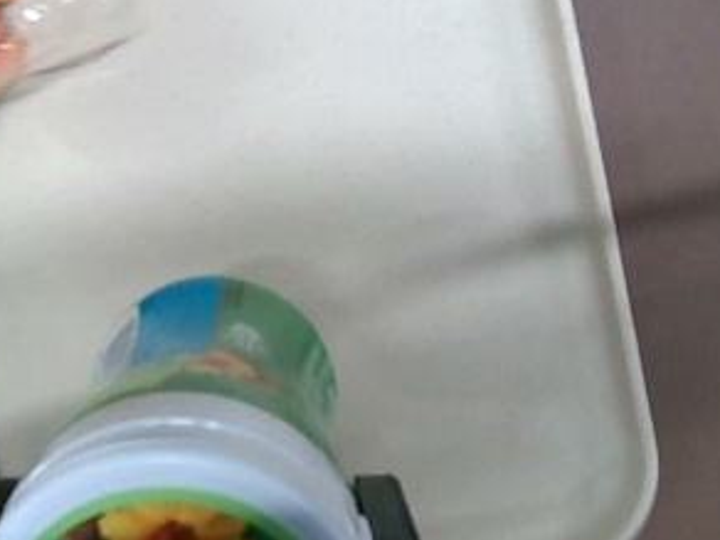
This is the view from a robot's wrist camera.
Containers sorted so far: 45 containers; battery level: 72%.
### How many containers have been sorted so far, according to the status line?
According to the status line, 45 containers have been sorted so far.

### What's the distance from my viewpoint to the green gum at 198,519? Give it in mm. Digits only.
123

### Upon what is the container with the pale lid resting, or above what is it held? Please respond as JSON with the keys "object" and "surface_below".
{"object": "container with a pale lid", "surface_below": "white tray"}

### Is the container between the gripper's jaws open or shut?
Shut.

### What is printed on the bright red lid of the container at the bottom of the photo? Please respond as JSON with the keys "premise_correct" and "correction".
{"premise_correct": false, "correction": "The lid is not bright red; it has a pale, whitish rim with a green ring and a yellow picture inside it."}

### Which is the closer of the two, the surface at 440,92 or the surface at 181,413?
surface at 181,413

